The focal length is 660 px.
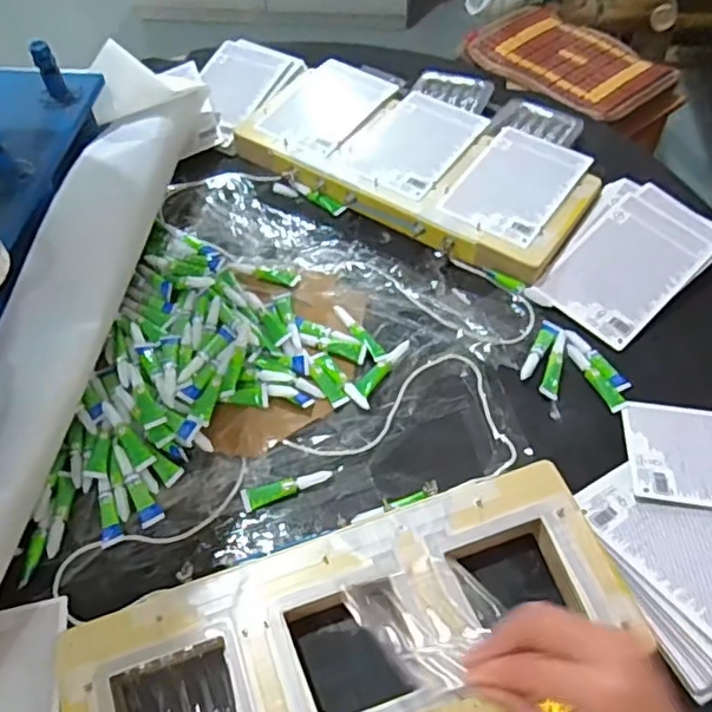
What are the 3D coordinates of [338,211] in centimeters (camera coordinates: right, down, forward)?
(-2.1, -17.2, 80.4)

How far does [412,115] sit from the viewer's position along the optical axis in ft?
2.790

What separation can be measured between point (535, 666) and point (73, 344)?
1.585 ft

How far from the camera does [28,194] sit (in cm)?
63.3

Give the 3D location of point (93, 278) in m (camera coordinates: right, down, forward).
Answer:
(-0.255, -0.075, 0.643)

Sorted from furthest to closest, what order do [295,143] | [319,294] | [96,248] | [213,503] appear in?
[295,143] > [319,294] > [96,248] > [213,503]

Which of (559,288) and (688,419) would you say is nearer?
(688,419)

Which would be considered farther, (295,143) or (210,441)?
(295,143)

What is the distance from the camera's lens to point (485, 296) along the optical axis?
0.725m

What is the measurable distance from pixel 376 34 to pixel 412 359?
7.247 ft

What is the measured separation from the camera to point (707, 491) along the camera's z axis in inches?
22.31

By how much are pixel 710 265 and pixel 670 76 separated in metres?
0.692

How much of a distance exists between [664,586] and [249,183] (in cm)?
63.2

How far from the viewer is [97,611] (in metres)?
0.532

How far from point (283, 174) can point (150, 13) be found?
2124 millimetres

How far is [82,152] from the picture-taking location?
27.27 inches

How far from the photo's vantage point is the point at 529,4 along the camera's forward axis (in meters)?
1.412

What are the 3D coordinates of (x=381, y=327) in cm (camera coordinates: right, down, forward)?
(2.8, -3.0, 70.6)

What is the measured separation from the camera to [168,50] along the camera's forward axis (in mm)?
2589

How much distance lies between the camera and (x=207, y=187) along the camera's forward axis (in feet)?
2.747

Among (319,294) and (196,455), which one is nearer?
(196,455)

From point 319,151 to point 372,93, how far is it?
130mm

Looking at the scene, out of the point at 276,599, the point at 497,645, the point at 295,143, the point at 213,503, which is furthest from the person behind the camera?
the point at 295,143
